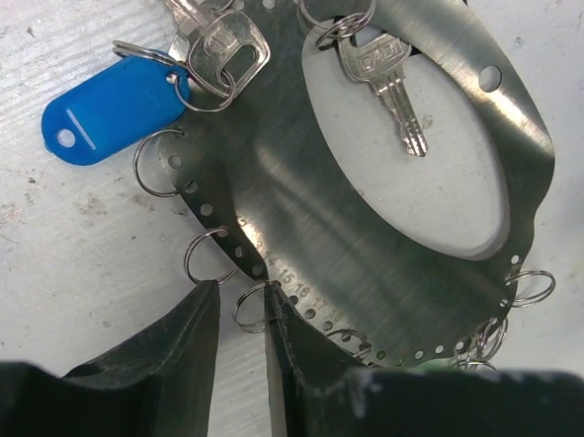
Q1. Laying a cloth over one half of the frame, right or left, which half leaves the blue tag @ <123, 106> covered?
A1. left

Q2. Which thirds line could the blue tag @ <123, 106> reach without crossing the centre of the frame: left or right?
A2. left

